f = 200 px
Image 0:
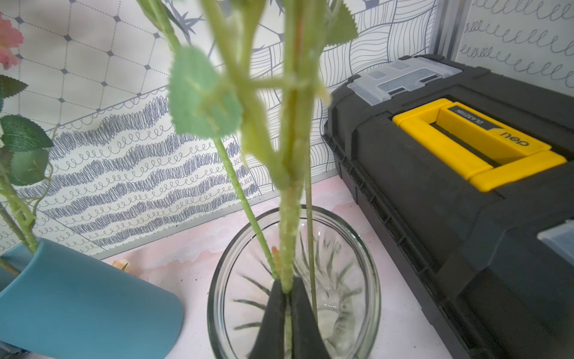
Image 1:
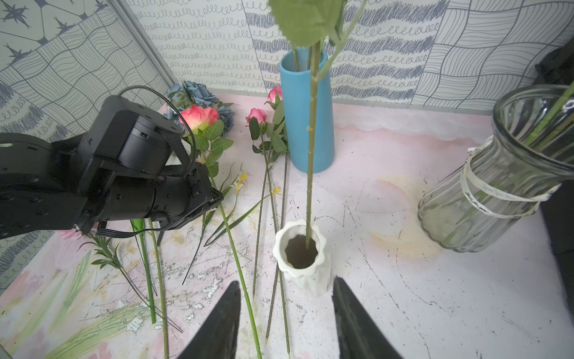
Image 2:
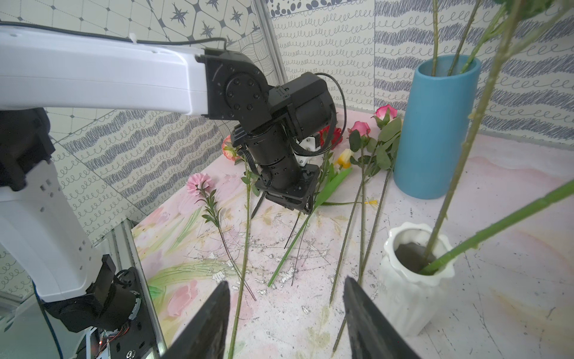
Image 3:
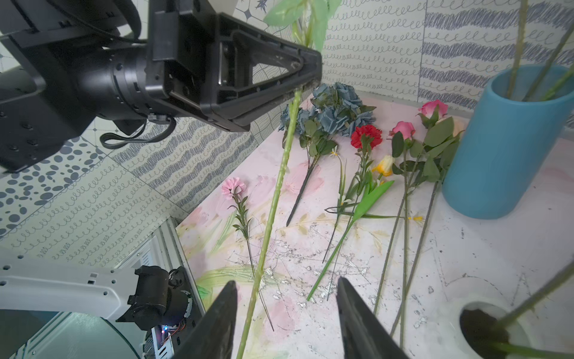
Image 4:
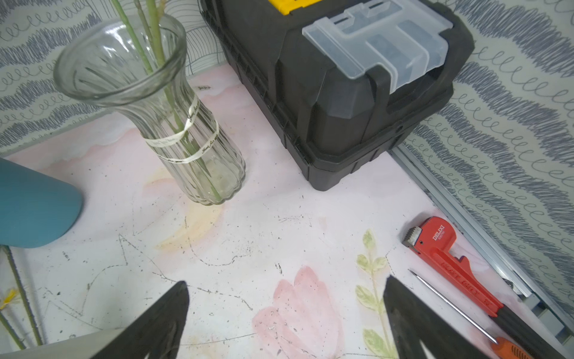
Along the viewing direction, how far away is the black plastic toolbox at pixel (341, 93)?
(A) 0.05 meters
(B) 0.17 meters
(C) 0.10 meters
B
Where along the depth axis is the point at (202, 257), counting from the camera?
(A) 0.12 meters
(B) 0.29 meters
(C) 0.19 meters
B
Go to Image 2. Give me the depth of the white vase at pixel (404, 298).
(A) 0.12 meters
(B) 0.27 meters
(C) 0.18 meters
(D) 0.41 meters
C
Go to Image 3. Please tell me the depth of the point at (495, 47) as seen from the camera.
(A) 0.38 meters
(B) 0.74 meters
A
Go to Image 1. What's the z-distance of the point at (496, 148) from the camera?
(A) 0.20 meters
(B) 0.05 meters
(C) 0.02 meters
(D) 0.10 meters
A
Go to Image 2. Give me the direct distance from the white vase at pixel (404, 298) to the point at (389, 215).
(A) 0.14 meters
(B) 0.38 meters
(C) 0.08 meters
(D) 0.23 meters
D
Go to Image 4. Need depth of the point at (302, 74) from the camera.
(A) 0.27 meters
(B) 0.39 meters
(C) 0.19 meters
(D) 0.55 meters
C
